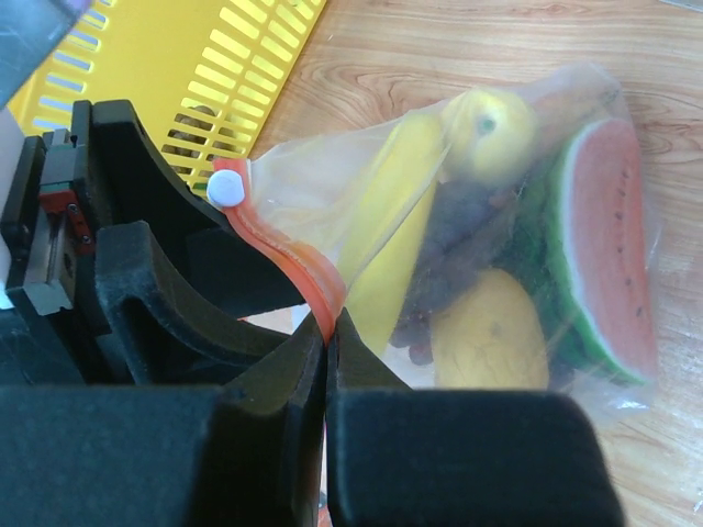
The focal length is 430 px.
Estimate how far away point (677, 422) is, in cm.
25.6
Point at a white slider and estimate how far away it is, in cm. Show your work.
Position in the image: (225, 187)
Edges: (222, 170), (227, 206)
Size in pixels = sqrt((227 - 222)^2 + (206 - 170)^2) = 36 px
True size: about 1.6 cm
Depth = focal length * true size / size in pixels = 430 * 1.6 / 36 = 19.1 cm
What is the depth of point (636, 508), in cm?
26.6
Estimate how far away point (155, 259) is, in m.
0.089
